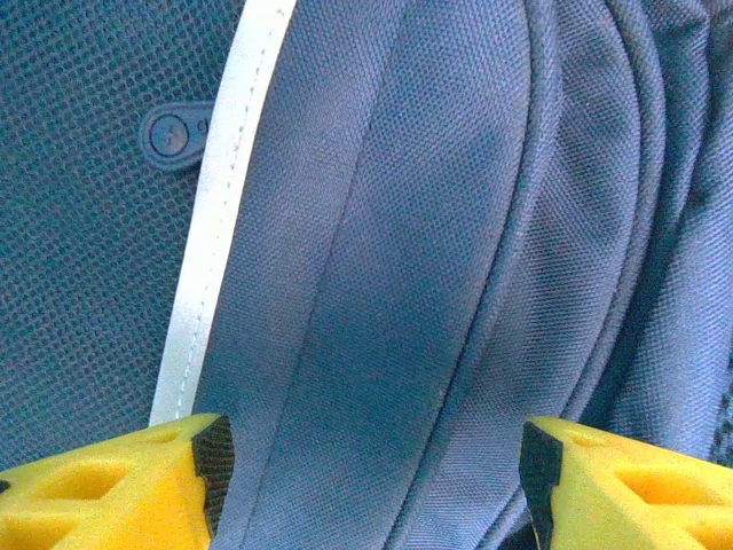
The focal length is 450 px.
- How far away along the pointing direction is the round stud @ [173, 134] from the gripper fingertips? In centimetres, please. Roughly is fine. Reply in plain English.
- In the pointing direction, the distance still to close between the jaws and the round stud @ [173, 134] is 3 centimetres.
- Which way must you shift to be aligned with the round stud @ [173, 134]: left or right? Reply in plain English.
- The side of the gripper that the round stud @ [173, 134] is on is the left.
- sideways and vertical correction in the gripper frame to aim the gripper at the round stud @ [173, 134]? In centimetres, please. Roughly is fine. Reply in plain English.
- To center the round stud @ [173, 134] on the tool axis, the gripper moves 4 centimetres to the left and 6 centimetres up.
